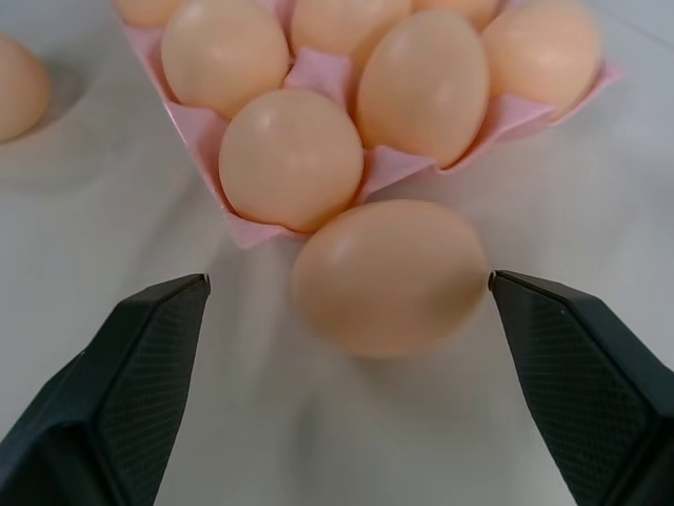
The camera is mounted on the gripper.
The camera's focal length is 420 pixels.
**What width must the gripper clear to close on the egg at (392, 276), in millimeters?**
46 mm.

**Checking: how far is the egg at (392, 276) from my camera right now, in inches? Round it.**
4 in.

